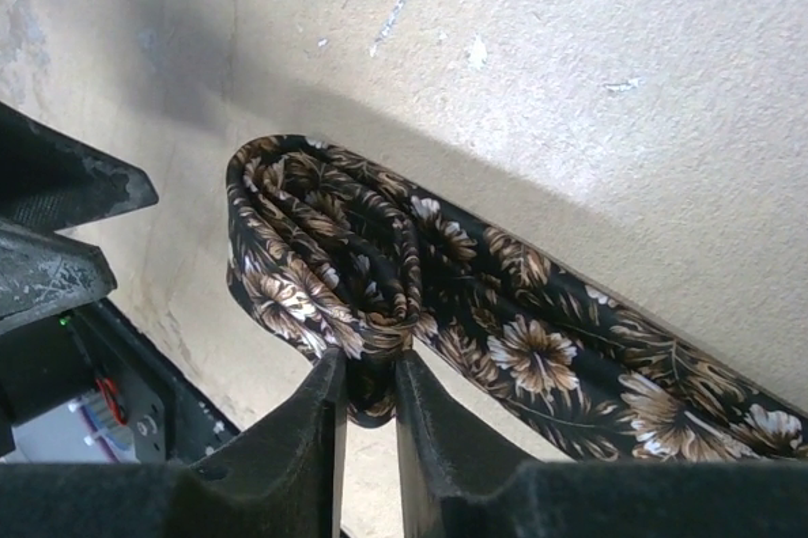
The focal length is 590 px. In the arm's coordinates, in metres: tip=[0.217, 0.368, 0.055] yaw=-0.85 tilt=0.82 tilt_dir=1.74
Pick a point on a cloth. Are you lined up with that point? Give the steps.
Cloth: pixel (372, 269)
Spot straight below the gripper: (446, 313)
Offset right in the picture: about -0.011 m
Offset up in the picture: about 0.018 m
Picture right, in the arm's axes = (cos(yaw), sin(yaw)) = (cos(-0.85), sin(-0.85)) = (0.660, -0.751)
Picture up, in the arm's axes = (-sin(yaw), cos(yaw)) = (0.751, 0.660)
Move = offset right * picture right + offset up * picture up = -0.011 * (0.660, -0.751) + 0.018 * (0.751, 0.660) = (0.006, 0.020) m
Goal = tip + move = (0.217, 0.368) + (0.006, 0.020) = (0.223, 0.388) m
Distance to move = sqrt(0.006^2 + 0.020^2) = 0.021 m
Lined up (within 0.02 m)? 0.021 >= 0.02, so no
